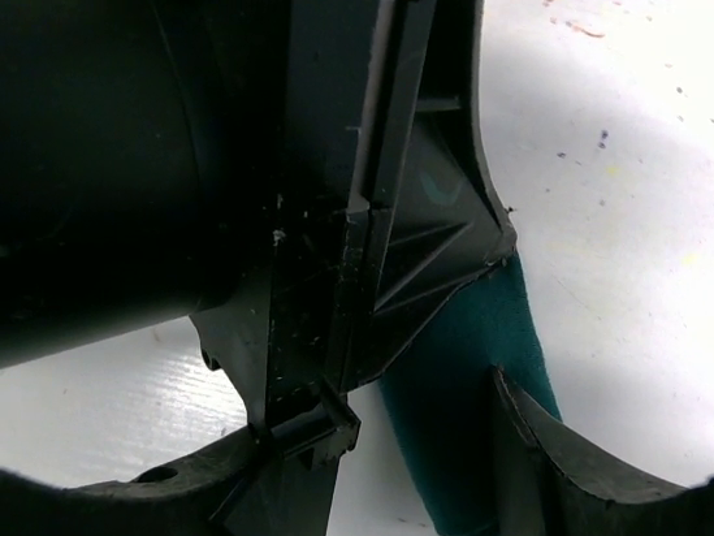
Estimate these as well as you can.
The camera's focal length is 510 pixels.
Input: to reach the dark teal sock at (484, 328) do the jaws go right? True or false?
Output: true
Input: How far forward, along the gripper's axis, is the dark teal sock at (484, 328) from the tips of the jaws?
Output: ~1.4 centimeters
